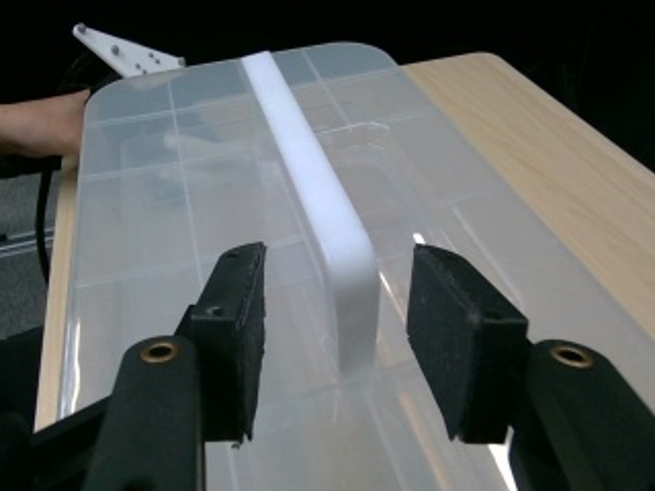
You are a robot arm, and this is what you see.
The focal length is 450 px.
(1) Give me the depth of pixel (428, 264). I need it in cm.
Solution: Approximately 9.5 centimetres
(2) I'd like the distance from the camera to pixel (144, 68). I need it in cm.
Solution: Approximately 37.0 centimetres
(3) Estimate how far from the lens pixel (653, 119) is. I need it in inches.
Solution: Approximately 49.9 inches
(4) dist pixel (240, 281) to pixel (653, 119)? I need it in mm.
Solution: Approximately 1524 millimetres
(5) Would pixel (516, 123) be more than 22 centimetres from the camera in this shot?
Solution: Yep
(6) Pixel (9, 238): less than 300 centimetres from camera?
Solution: Yep
